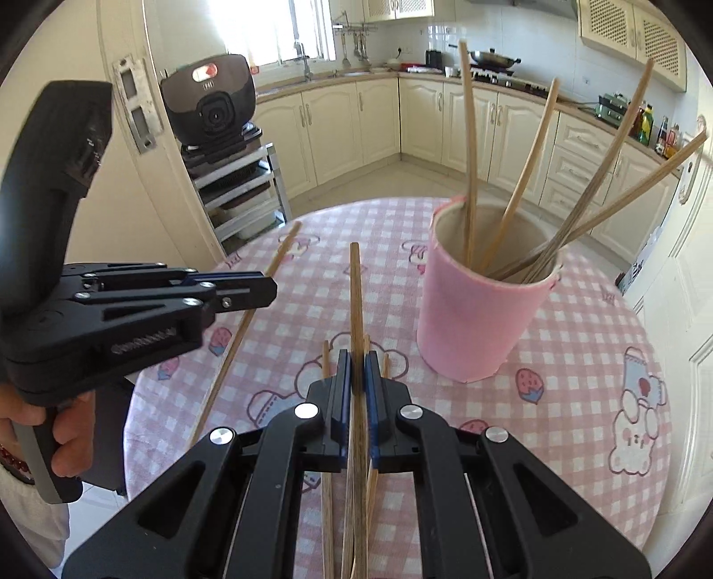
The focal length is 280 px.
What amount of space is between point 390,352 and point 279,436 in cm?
15.9

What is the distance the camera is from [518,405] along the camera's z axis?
169 millimetres

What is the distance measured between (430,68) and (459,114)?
24.04 inches

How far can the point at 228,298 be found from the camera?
12.5cm

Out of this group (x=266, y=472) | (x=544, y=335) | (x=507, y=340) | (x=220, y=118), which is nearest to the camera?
(x=266, y=472)

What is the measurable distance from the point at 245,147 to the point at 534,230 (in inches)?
33.30

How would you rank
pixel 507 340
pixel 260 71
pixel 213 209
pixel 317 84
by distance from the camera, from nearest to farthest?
pixel 507 340 → pixel 213 209 → pixel 317 84 → pixel 260 71

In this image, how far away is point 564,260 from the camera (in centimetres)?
26.2

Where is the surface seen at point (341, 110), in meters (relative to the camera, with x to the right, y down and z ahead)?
(-0.089, -1.143, 1.488)

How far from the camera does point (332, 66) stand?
1.72 metres

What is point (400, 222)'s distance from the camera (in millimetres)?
332

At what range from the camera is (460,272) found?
4.84 inches

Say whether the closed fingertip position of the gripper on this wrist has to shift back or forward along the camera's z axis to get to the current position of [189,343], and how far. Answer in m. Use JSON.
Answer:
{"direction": "back", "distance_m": 0.040}

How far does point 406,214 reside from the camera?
1.128 feet

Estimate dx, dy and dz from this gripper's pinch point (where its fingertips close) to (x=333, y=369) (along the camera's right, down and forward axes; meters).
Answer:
(-0.018, 0.026, 0.082)

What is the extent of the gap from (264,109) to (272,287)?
147.0 centimetres

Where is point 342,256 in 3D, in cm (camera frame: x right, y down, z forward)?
(-1.4, -3.7, 29.8)

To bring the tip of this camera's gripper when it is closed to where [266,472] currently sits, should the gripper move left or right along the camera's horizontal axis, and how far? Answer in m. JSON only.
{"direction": "left", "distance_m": 0.022}

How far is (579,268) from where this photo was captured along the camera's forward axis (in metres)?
0.25

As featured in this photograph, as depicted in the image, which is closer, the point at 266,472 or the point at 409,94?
the point at 266,472

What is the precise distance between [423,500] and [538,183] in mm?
1849

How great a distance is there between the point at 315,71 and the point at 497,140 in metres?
1.48

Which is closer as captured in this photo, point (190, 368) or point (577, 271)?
point (190, 368)

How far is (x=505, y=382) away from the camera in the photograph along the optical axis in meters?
0.18

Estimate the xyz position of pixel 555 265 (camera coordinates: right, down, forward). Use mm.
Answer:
(106, -13, 117)

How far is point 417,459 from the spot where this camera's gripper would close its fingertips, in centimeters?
6.7

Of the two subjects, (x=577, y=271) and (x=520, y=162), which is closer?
(x=577, y=271)
